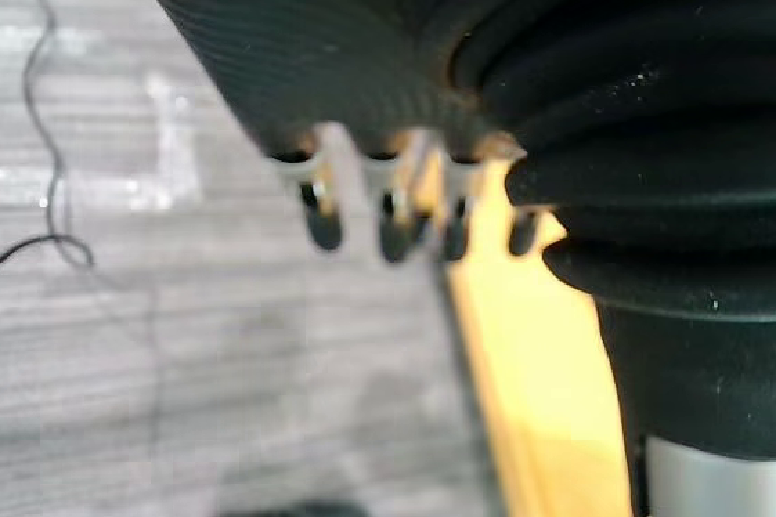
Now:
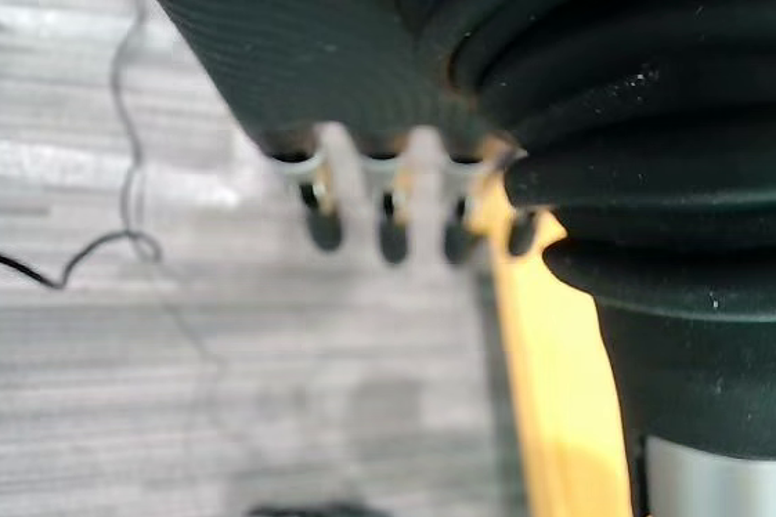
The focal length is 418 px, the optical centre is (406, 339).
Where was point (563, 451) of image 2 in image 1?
[522, 418]
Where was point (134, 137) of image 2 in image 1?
[53, 147]
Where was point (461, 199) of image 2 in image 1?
on the gripper
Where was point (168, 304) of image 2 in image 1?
[104, 317]
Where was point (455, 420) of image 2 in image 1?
[422, 405]
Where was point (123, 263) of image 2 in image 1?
[51, 279]
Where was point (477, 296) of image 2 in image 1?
[433, 277]
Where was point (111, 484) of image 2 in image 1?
[59, 511]
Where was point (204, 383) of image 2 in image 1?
[151, 395]
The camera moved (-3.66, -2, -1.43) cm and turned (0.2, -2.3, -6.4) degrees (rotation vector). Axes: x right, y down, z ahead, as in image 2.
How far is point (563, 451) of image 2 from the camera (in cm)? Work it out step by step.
In image 1: (522, 418)
Lens distortion: small
Corrected for the turn = (522, 418) rotated by (-0.2, 2.3, 6.4) degrees = (531, 434)
Parallax in x = 531 − 563 = -32 px
Pixels from centre = 531 − 406 = 125 px
Depth = (focal length × move right − pixels from centre × move ahead) / parallax = (418 × (-3.66) − 125 × (-1.43)) / (-32) = (-1529.88 − (-178.75)) / (-32) = -1351.13 / (-32) = 42.2 cm
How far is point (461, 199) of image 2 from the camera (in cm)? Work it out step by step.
In image 1: it moves with the camera, so can't triangulate
Depth by eye ≈ 14.6 cm
